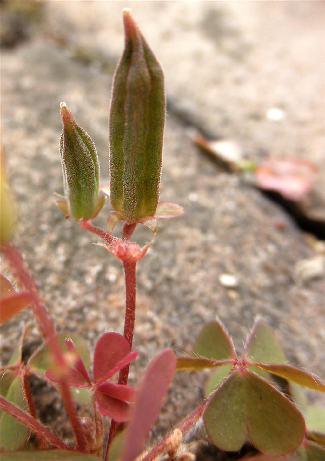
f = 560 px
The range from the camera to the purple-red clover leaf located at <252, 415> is 3.6cm.
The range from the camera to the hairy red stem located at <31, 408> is 3.7cm.
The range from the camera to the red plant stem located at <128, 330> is 3.6cm.
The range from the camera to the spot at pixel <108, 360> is 3.4cm.
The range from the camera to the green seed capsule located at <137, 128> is 3.4cm.
